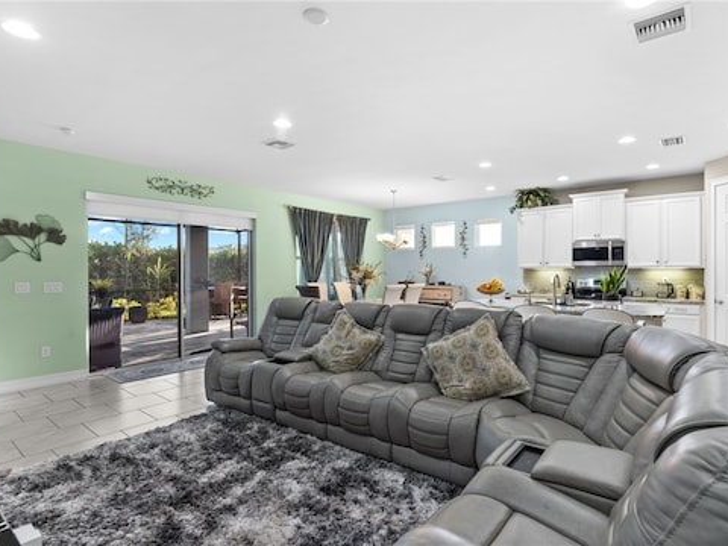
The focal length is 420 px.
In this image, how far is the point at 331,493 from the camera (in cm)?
236

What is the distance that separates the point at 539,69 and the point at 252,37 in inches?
73.5

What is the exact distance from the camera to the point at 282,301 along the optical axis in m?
4.42

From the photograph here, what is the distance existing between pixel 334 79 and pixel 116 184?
374cm

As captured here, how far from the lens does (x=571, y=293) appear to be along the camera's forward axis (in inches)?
254

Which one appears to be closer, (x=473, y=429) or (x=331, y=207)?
(x=473, y=429)

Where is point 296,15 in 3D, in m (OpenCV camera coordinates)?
(-0.36, -1.40, 2.30)

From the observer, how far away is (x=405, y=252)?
29.3 ft

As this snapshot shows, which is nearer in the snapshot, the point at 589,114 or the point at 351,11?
the point at 351,11

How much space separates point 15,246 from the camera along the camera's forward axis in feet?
15.6

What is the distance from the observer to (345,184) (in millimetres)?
6602

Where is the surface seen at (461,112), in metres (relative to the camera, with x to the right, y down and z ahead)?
(0.86, -1.39, 3.58)

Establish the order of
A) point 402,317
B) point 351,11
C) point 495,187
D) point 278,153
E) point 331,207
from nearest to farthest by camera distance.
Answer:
point 351,11 < point 402,317 < point 278,153 < point 495,187 < point 331,207

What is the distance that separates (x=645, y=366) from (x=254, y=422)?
9.32 feet

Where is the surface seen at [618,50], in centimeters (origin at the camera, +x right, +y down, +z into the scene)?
(160, -140, 251)

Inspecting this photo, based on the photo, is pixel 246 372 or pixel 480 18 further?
pixel 246 372

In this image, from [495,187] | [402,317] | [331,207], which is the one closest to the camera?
[402,317]

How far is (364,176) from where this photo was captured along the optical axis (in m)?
6.07

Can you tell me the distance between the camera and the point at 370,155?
4.96 metres

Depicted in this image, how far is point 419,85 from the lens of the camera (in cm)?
307

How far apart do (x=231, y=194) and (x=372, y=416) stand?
4.88 meters

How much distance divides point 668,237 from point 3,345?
27.0 ft

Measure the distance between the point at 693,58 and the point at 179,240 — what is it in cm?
592
